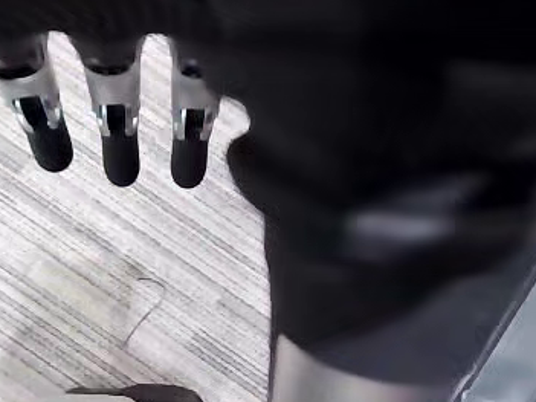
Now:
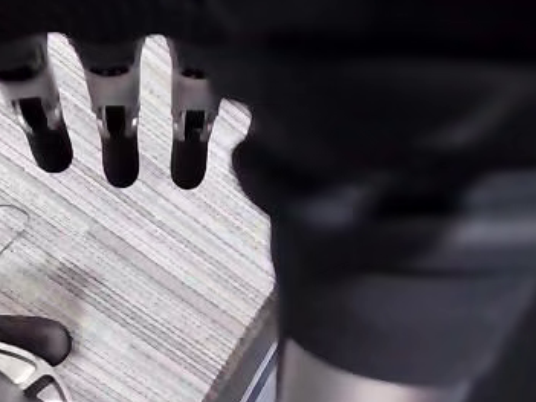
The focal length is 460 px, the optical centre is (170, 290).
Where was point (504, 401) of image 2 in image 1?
out of view
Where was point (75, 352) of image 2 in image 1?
out of view
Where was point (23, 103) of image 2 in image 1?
on the gripper
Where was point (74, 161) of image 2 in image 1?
[205, 232]
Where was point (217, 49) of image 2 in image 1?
on the gripper
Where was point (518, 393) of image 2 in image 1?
out of view
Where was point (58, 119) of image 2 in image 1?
on the gripper
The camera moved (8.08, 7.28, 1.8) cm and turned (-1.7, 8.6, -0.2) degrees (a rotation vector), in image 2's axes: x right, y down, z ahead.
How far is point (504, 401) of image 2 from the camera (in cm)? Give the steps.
Same point in image 1: out of view, so can't triangulate
Estimated depth ≈ 57.8 cm
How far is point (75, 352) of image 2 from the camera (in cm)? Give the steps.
Same point in image 1: out of view, so can't triangulate
Estimated depth ≈ 59.0 cm
